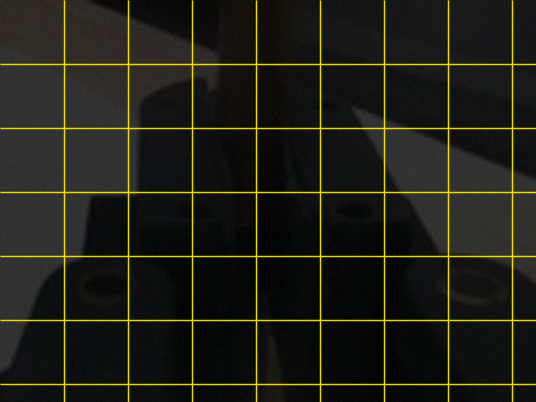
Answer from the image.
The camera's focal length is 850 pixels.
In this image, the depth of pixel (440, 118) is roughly 158.3 cm.
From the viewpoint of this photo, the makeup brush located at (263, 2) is 8.5 cm away.
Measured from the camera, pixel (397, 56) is 174.3 cm away.
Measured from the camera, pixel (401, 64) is 172.3 cm away.
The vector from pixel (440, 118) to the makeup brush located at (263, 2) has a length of 153.5 cm.
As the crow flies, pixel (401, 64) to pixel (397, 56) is 2.8 cm.
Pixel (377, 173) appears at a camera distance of 8.6 cm.
